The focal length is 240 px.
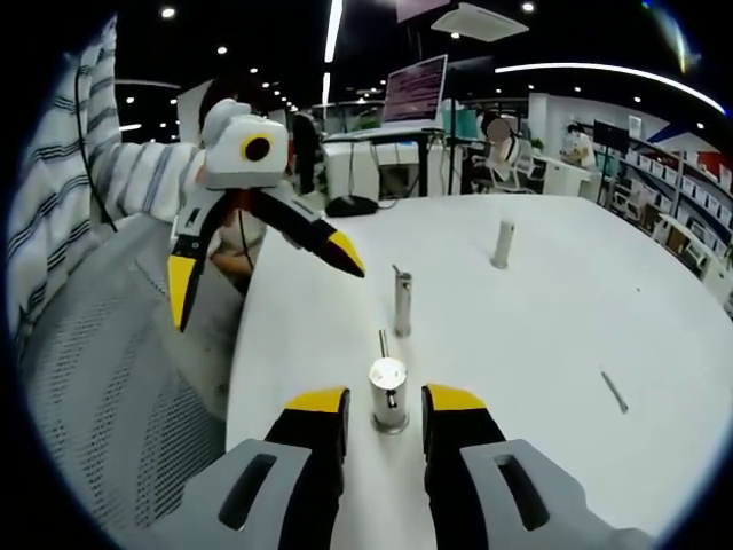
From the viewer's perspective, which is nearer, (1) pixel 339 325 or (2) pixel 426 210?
(1) pixel 339 325

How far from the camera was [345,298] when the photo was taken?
26.9 centimetres

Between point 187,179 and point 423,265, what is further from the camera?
point 423,265

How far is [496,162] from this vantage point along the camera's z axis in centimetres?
191.1

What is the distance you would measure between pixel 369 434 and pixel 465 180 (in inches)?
97.36

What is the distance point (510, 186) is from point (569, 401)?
2.454 metres

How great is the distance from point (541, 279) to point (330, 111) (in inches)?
220.49

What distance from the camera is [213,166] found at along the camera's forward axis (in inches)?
5.85

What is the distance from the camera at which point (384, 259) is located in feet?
1.097

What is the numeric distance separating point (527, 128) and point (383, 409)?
637.1 cm

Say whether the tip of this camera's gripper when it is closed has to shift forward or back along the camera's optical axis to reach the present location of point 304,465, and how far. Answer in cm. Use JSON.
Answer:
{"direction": "back", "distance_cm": 7.6}

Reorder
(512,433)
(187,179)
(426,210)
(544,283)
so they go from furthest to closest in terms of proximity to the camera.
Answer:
(426,210), (544,283), (187,179), (512,433)

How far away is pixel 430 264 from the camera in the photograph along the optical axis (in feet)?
1.051

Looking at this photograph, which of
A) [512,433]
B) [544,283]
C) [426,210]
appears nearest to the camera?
[512,433]

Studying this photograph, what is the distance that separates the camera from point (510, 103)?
387.3 centimetres

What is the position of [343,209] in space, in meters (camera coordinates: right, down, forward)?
(-0.071, -0.147, 0.477)

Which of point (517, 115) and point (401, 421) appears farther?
point (517, 115)

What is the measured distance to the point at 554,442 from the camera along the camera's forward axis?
11.4 cm

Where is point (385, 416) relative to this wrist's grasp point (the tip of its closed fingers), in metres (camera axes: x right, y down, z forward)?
(0.001, 0.023, 0.010)

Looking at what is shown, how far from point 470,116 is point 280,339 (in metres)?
1.970

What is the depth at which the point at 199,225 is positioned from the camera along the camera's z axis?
0.140 m

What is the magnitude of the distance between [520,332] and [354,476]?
0.197m

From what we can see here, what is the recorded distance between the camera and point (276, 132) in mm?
162

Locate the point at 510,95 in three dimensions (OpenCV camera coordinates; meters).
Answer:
(3.054, -4.283, 3.745)

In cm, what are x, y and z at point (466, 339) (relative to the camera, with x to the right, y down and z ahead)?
(8.3, 5.5, 21.2)

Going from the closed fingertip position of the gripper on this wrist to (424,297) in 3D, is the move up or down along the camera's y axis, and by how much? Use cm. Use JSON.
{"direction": "up", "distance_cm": 4.4}

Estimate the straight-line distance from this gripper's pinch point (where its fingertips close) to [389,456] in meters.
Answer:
0.055
